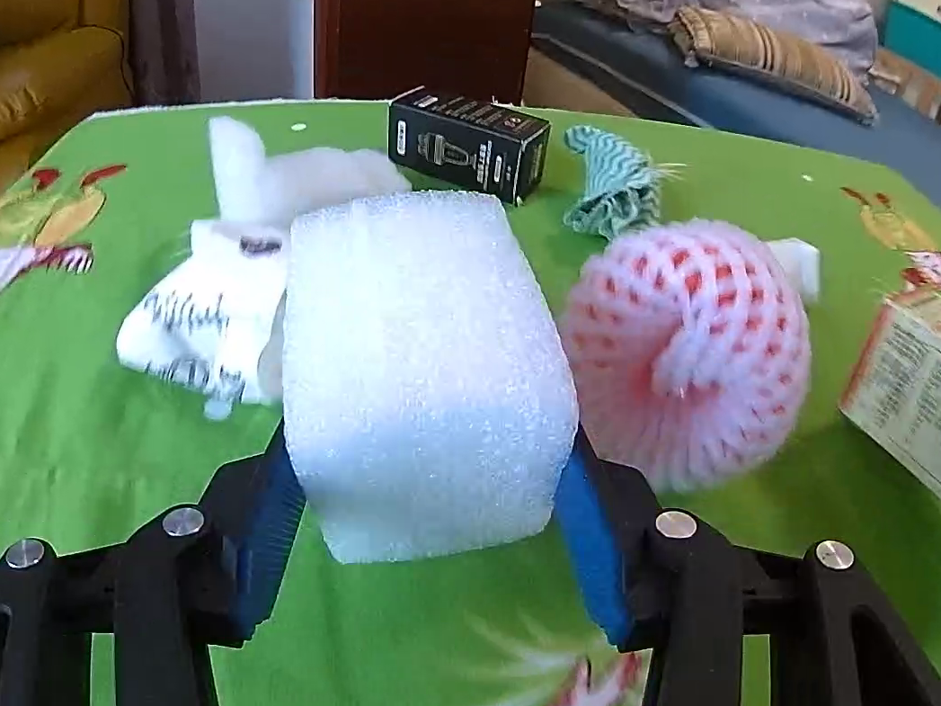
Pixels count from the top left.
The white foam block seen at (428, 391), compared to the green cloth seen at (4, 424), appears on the right side in the image.
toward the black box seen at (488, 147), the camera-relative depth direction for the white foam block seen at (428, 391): farther
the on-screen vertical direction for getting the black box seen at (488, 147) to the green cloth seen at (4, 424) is down
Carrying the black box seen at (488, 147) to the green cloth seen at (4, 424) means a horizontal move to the left in the frame.
